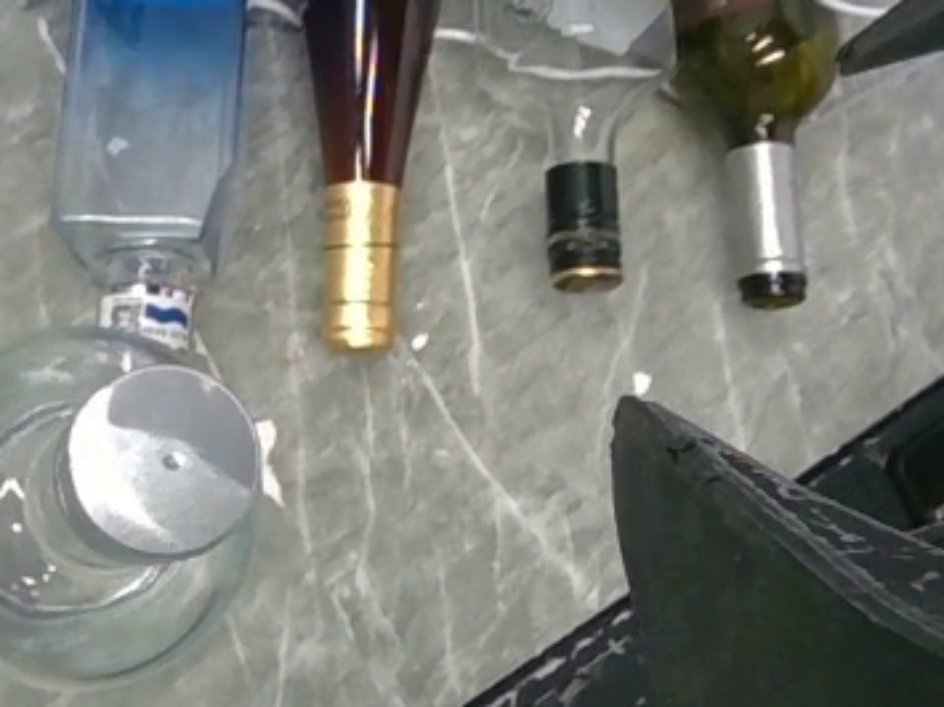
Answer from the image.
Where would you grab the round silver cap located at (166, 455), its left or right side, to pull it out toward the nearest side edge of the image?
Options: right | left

left

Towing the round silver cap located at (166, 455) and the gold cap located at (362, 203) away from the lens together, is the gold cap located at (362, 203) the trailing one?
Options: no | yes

no

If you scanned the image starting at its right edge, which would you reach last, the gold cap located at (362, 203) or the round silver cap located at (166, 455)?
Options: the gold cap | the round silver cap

the round silver cap

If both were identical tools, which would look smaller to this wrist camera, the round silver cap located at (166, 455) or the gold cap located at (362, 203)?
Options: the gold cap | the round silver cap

the gold cap

